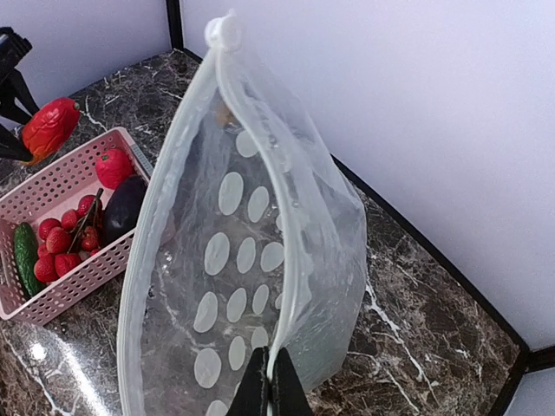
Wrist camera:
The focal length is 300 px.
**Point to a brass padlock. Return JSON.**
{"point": null}

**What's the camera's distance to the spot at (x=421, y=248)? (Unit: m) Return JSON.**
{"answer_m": 0.453}

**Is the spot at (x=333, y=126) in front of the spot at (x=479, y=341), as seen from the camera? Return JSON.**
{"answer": false}

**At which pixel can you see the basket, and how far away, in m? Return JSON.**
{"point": [61, 186], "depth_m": 0.420}

